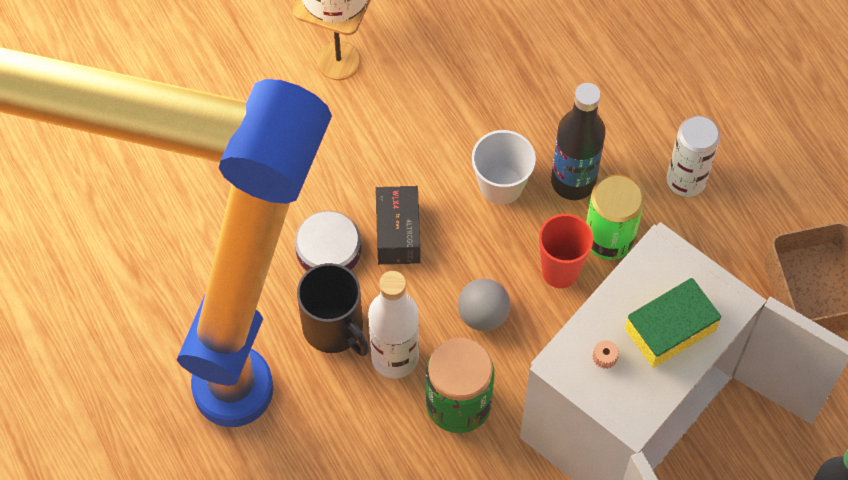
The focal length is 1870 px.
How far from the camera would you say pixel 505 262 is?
241.3cm

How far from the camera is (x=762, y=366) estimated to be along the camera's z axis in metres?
2.266

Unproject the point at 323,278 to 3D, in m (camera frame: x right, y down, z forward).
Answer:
(-0.126, 0.048, 2.329)

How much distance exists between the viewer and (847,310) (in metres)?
2.382

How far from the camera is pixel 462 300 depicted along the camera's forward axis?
2333mm

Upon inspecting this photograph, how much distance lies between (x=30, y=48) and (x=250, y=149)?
3.372 feet

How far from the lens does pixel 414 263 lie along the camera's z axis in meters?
2.411

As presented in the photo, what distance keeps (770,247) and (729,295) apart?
0.256m

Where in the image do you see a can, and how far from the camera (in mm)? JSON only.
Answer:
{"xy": [614, 216], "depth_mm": 2305}

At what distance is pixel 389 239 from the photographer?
7.775 ft

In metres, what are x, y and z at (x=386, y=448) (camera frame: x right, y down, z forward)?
(-0.046, 0.258, 2.306)

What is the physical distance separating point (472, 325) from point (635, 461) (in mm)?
358

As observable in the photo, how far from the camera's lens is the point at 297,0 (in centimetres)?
239.1

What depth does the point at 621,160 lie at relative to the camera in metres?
2.476

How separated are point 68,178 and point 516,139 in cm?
59.3

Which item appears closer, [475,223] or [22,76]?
[22,76]

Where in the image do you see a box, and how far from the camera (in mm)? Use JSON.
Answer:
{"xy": [398, 225], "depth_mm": 2378}

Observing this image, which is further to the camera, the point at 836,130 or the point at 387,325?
the point at 836,130

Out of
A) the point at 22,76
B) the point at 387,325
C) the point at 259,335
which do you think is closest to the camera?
the point at 22,76
